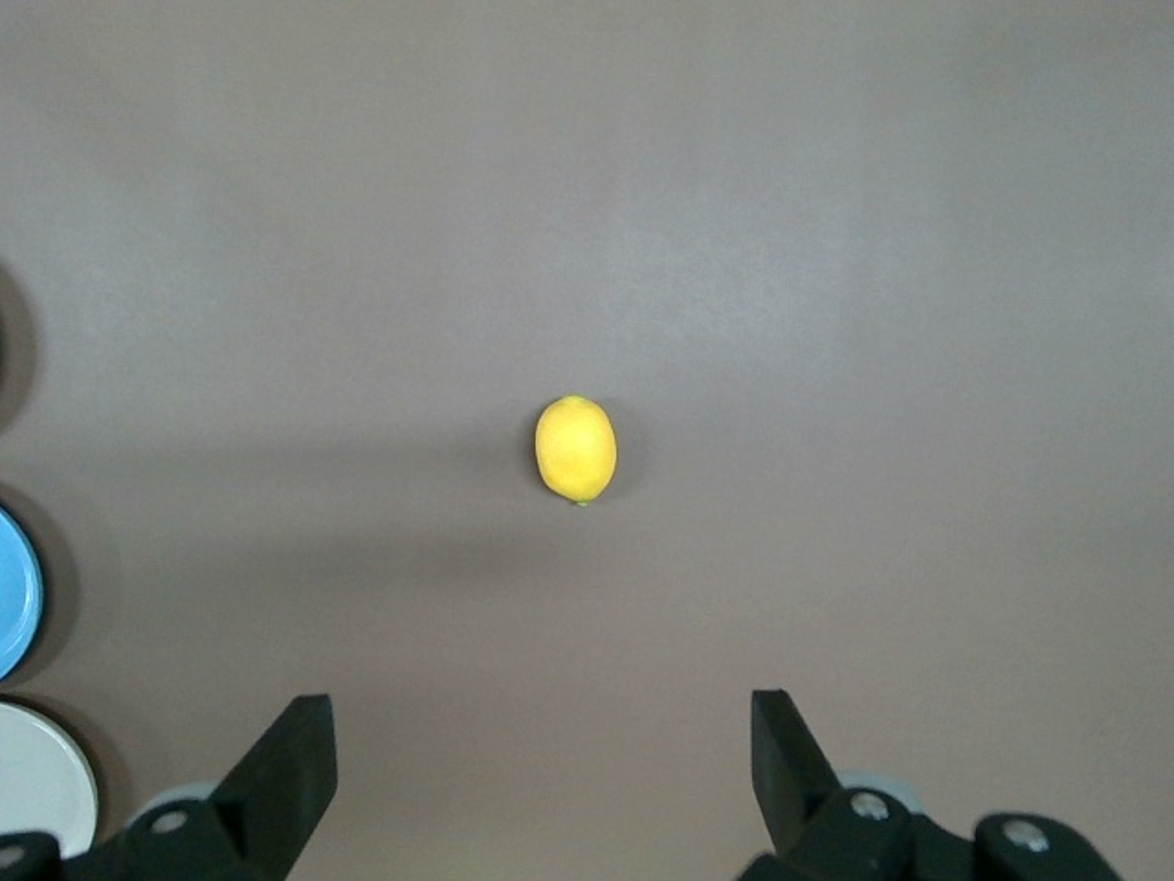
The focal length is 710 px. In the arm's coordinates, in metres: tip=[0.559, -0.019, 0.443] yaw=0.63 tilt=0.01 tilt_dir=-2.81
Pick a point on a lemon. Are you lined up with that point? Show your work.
Lemon: pixel (573, 439)
Going straight down, the gripper lands at: (577, 467)
Gap right in the image ≈ -0.003 m
Gap up in the image ≈ 0.021 m
Image right, in the arm's axes = (cos(yaw), sin(yaw)) = (cos(0.63), sin(0.63)) = (0.808, 0.589)
Image up, in the arm's axes = (-sin(yaw), cos(yaw)) = (-0.589, 0.808)
Move = gap right × image right + gap up × image up = -0.003 × (0.808, 0.589) + 0.021 × (-0.589, 0.808) = (-0.015, 0.015) m
Target = tip + move = (0.559, -0.019) + (-0.015, 0.015) = (0.544, -0.004) m
Distance to move = √((-0.015)² + 0.015²) = 0.021 m
Lined up (within 0.02 m)? 0.021 ≥ 0.02, so no
